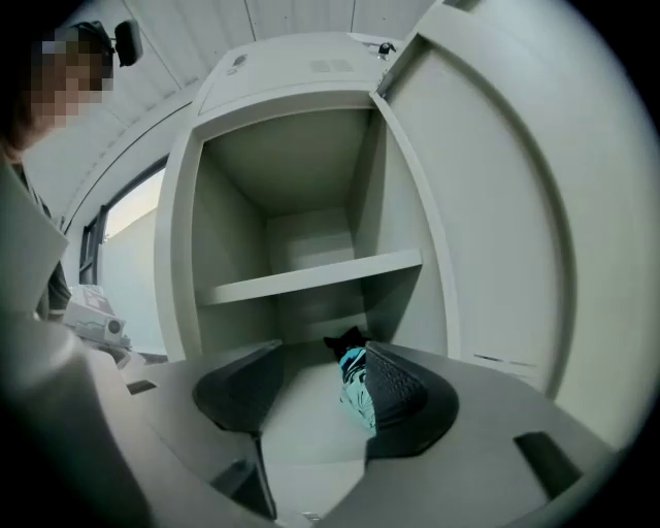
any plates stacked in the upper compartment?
No, the upper compartment is empty.
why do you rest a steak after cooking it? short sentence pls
Resting helps the meat hold on to its juices when you cut it.
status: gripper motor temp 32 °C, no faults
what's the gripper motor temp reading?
32 °C
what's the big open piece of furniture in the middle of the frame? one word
Cabinet
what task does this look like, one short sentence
It looks like a teal and black item is being put into or taken out of a cabinet.
The thin horizontal shelf at (308, 276) is how far from the camera? Tell me briefly.
About 0.169 metres from the camera.
